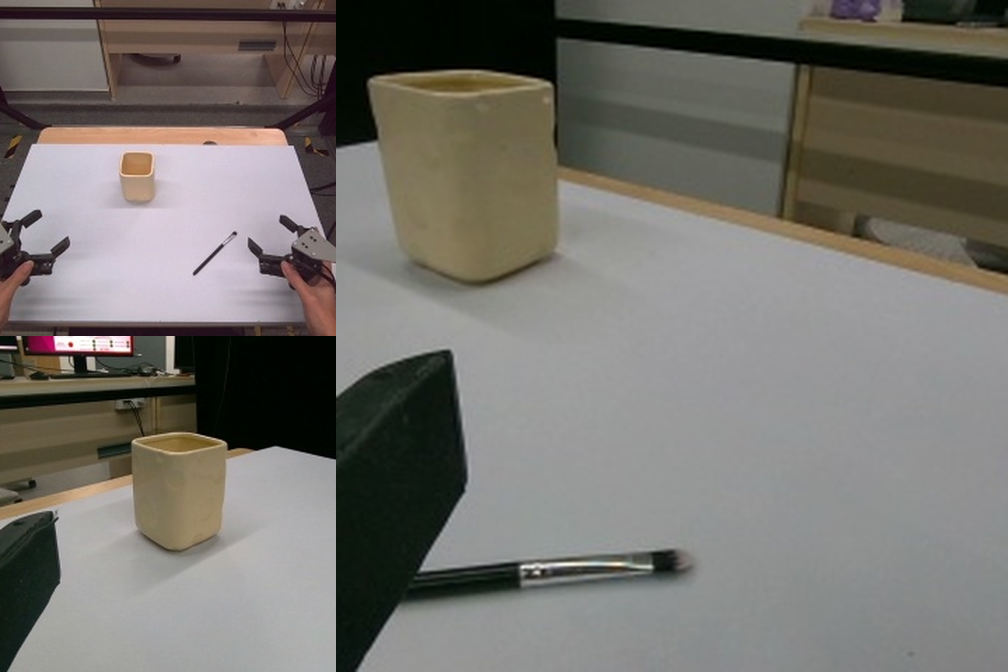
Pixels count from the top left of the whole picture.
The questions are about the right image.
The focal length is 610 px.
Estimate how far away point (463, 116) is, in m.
0.310
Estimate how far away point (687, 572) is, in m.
0.191
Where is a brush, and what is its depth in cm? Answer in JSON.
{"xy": [558, 572], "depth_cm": 18.5}
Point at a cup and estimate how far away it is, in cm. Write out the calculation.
Location: (469, 172)
Endpoints: (386, 182), (556, 169)
Apparent span = √((556 - 386)² + (182 - 169)²) = 170 px
Physical span ≈ 9.7 cm
Distance = focal length × physical span / apparent span = 610 × 9.7 / 170 = 34.8 cm
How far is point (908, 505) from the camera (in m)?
0.221
